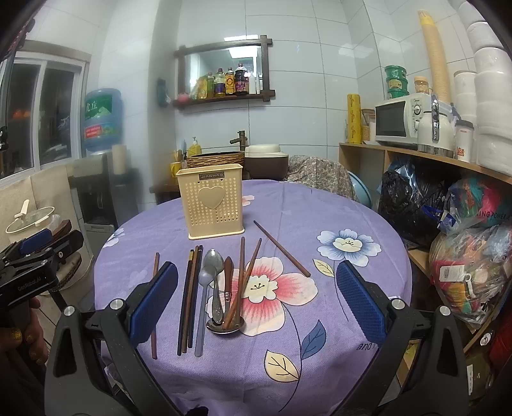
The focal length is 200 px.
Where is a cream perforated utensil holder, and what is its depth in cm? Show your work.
Position in the image: (211, 202)
Edges: (183, 205), (241, 197)
Size in the image = √((241 − 183)² + (205 − 197)²) = 59 px
Actual size ≈ 13.0 cm
Depth = focal length × actual size ÷ size in the image = 200 × 13.0 ÷ 59 = 44.1 cm
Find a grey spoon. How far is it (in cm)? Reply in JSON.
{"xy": [203, 304], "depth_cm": 24.8}
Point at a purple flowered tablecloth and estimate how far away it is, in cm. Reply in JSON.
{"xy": [304, 208], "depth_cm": 58.5}
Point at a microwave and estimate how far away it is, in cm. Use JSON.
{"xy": [400, 118], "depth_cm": 71.2}
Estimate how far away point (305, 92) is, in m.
1.275
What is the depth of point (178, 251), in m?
0.385
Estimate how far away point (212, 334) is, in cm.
19.8
